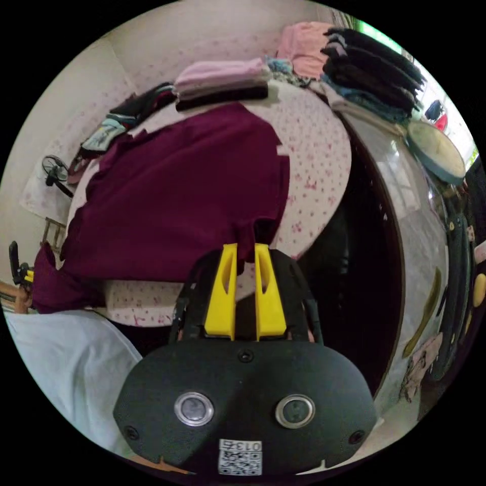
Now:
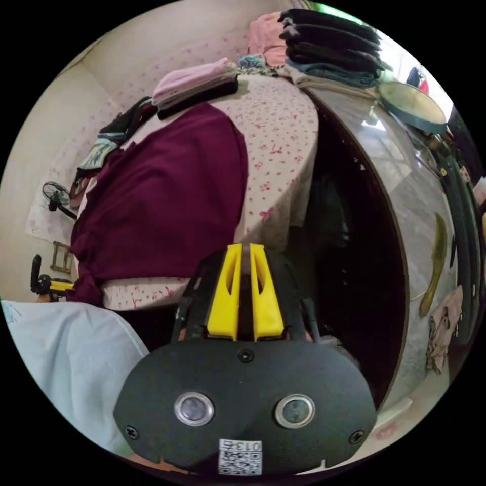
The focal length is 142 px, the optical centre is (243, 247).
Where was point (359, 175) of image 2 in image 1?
[378, 222]
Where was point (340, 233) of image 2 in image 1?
[340, 257]
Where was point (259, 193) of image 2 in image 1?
[289, 233]
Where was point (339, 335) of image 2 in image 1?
hidden
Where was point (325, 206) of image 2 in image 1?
[329, 229]
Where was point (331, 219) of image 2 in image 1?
[333, 243]
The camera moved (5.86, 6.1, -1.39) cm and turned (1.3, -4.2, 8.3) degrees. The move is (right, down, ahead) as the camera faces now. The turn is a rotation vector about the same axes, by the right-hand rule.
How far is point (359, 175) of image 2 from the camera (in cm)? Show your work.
Match in image 1: (378, 222)
Lens distortion: too large to triangulate
Depth by eye ~ 22.3 cm
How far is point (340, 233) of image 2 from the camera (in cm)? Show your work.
Match in image 1: (340, 257)
Lens distortion: too large to triangulate
Depth by eye ~ 56.9 cm
